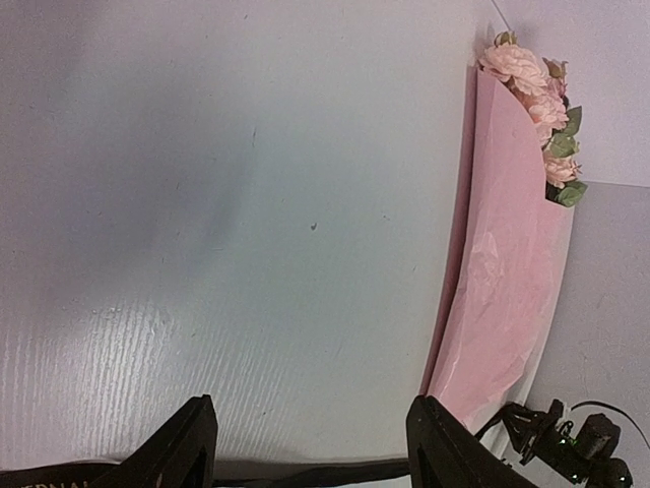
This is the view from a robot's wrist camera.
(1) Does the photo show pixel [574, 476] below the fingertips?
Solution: Yes.
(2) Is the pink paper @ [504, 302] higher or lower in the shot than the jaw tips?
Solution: Higher.
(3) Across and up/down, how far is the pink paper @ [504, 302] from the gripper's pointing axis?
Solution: Right by 0.197 m and down by 0.113 m.
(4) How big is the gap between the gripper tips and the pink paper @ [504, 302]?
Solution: 0.303 m.
